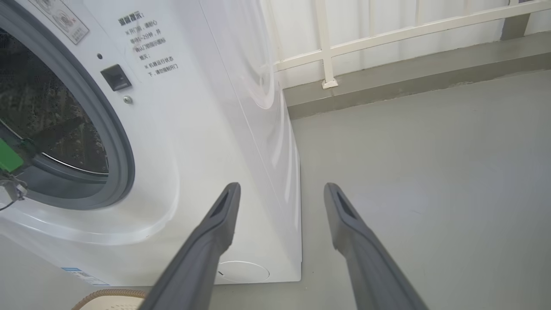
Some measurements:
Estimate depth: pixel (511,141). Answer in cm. Around 56.8 centimetres
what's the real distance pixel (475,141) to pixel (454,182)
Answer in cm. Around 20.3 centimetres
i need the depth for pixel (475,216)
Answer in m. Around 0.439 metres
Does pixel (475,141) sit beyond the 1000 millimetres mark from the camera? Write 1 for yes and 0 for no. 0
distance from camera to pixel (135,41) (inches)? Around 6.3 inches
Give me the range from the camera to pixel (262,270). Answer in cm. Around 38.3 centimetres
